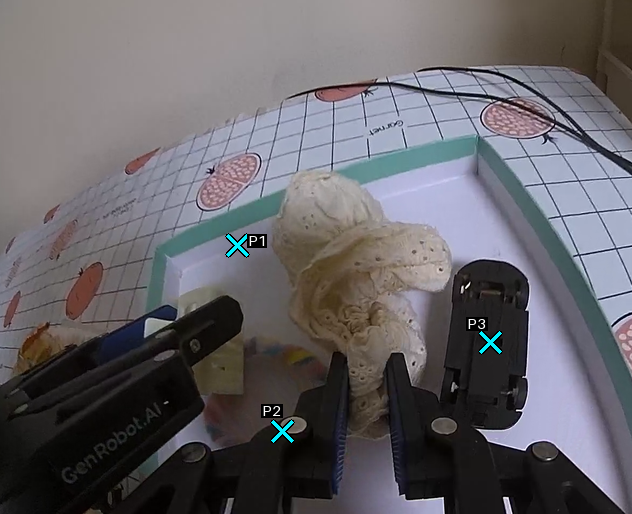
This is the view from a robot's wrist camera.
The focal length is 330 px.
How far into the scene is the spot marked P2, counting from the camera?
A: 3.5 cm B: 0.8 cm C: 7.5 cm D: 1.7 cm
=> C
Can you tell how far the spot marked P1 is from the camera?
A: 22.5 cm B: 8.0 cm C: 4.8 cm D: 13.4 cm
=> A
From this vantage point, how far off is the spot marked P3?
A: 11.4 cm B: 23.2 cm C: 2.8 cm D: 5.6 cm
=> A
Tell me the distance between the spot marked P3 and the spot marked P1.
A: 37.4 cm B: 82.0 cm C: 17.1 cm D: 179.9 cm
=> C
